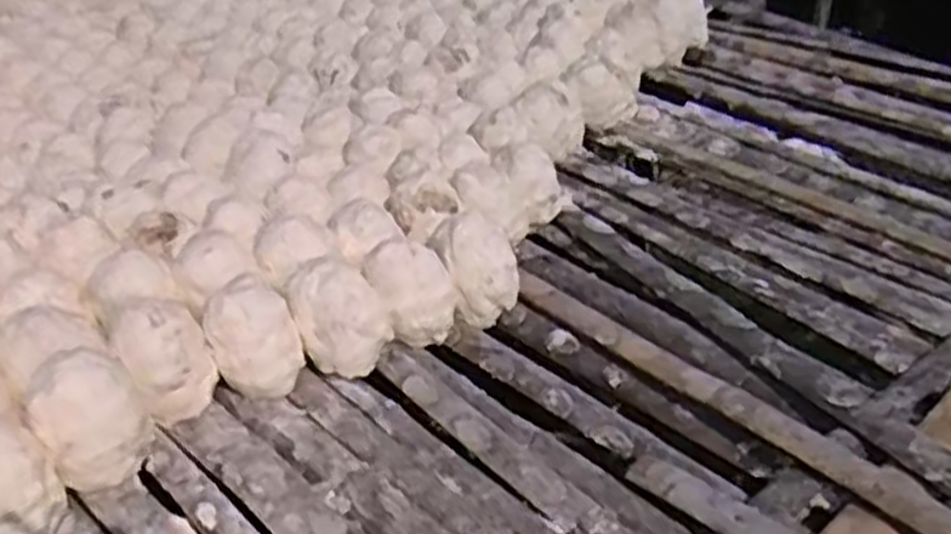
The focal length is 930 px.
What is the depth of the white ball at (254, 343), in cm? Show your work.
Opposite edges: (234, 278), (283, 396)
True size ≈ 11.7 cm
Apparent size = √((283 - 234)² + (396 - 278)²) = 128 px
Depth = focal length × true size / apparent size = 930 × 11.7 / 128 = 85.0 cm
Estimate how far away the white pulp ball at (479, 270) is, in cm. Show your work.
Opposite edges: (449, 216), (492, 326)
True size ≈ 12.5 cm
Apparent size = √((492 - 449)² + (326 - 216)²) = 118 px
Depth = focal length × true size / apparent size = 930 × 12.5 / 118 = 98.5 cm
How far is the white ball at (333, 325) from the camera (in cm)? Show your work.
Opposite edges: (319, 258), (363, 376)
True size ≈ 12.2 cm
Apparent size = √((363 - 319)² + (376 - 258)²) = 126 px
Depth = focal length × true size / apparent size = 930 × 12.2 / 126 = 90.0 cm
